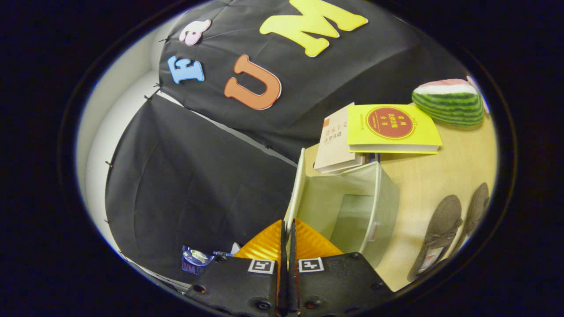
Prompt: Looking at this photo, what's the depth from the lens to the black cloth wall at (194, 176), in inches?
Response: about 35.5 in

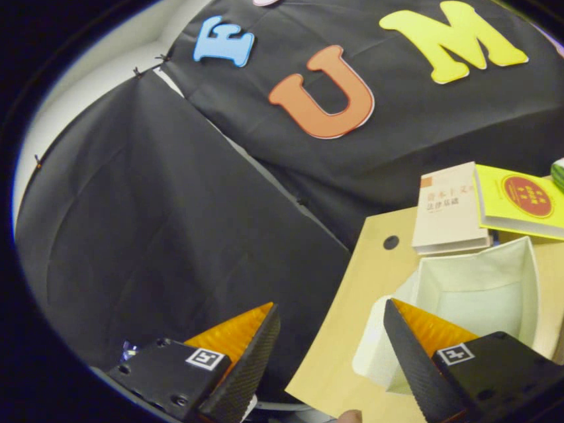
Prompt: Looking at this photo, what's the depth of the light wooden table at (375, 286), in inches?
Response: about 20.4 in

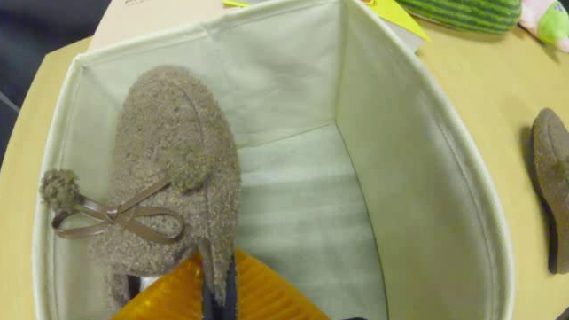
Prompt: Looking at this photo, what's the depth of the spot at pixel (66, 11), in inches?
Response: about 15.2 in

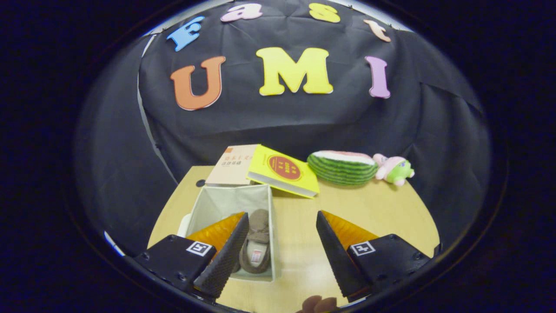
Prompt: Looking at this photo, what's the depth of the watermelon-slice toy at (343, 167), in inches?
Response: about 18.2 in

